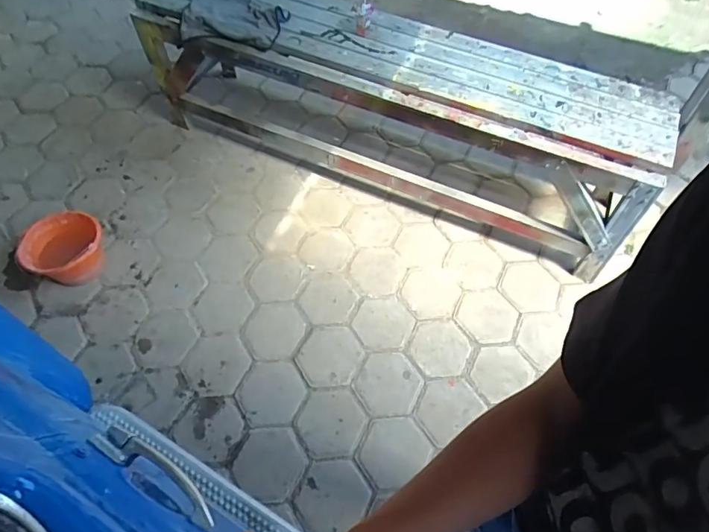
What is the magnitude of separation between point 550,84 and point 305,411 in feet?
3.934

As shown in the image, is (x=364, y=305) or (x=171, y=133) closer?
(x=364, y=305)

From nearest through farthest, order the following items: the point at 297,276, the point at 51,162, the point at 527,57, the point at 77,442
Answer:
the point at 77,442 < the point at 527,57 < the point at 297,276 < the point at 51,162

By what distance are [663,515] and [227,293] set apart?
1.519 meters

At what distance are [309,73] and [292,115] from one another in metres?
0.585

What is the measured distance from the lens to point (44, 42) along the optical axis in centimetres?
235.1

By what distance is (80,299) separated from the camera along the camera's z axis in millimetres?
1660

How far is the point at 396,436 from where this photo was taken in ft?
4.586

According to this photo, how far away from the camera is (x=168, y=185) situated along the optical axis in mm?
1886

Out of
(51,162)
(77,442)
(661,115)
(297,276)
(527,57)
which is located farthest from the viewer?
(51,162)

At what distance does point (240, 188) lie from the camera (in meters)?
1.901

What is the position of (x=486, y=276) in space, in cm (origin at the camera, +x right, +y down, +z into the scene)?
(46.3, 3.5, 165.4)

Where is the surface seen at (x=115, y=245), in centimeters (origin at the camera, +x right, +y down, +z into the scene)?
(-85.3, -7.5, 177.5)

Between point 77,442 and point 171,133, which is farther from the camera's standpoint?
point 171,133

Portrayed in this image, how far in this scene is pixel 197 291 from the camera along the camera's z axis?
65.89 inches

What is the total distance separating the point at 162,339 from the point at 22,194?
86.9 centimetres

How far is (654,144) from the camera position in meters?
1.210

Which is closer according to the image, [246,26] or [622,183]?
[622,183]

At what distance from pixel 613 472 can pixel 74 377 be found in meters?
1.197

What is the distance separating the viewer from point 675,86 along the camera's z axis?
1.922m

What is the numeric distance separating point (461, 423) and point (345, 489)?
37.0 centimetres

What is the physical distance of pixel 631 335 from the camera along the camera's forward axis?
28.8 centimetres

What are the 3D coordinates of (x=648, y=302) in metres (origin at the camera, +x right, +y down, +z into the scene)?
(0.172, 0.022, 0.272)
